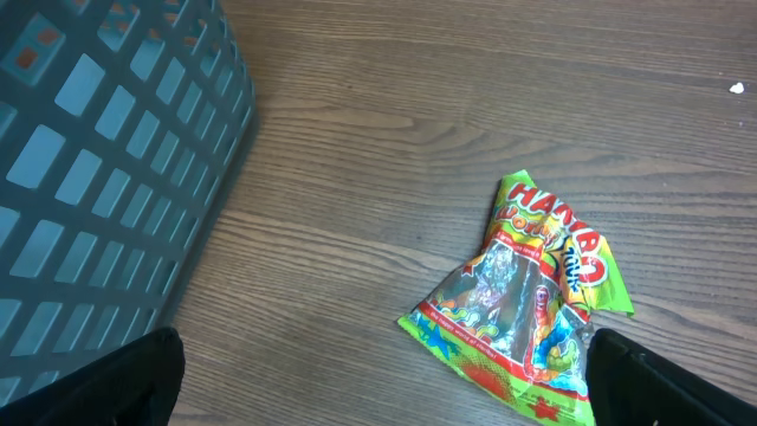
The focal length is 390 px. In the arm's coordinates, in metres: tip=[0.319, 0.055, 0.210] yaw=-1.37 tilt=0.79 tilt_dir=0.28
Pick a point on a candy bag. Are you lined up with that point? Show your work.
Candy bag: pixel (500, 321)
Going straight down, the gripper lands at: (399, 349)
Gap right in the picture: about 0.070 m
Gap up in the picture: about 0.019 m
Picture right, in the arm's axes = (cos(yaw), sin(yaw)) = (cos(-1.37), sin(-1.37)) = (0.199, -0.980)
Picture up, in the arm's axes = (-sin(yaw), cos(yaw)) = (0.980, 0.199)
Move = gap right * picture right + gap up * picture up = 0.070 * (0.199, -0.980) + 0.019 * (0.980, 0.199) = (0.033, -0.065) m
New position = tip + move = (0.319, 0.055) + (0.033, -0.065) = (0.352, -0.010) m
Distance to move = sqrt(0.033^2 + (-0.065)^2) = 0.073 m
Lined up (within 0.02 m)? 0.073 >= 0.02, so no
